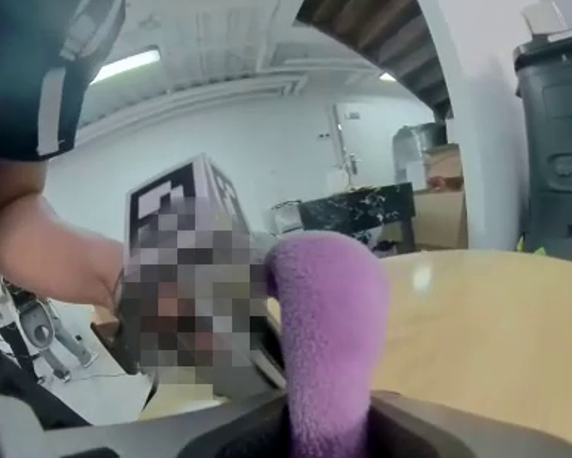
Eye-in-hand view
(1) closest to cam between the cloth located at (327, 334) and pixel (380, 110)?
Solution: the cloth located at (327, 334)
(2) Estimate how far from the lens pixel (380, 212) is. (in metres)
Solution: approximately 0.797 m
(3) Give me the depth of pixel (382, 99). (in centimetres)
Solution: approximately 305.8 cm
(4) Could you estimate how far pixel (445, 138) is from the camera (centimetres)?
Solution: approximately 159.9 cm
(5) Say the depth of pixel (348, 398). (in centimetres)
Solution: approximately 6.6 cm
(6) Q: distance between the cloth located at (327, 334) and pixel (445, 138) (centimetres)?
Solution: approximately 217.2 cm
